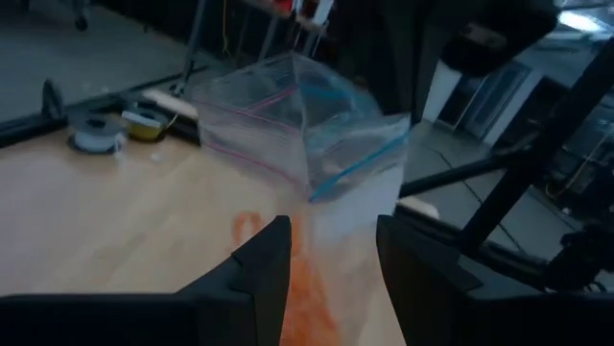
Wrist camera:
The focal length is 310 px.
Could you estimate how far the tape roll @ (x=94, y=139) is from the camera? No need to be exact. Around 43 centimeters.
For alignment with the tape roll @ (x=94, y=139), what lateral step should the arm take? No need to be exact. Left by 31 centimeters.
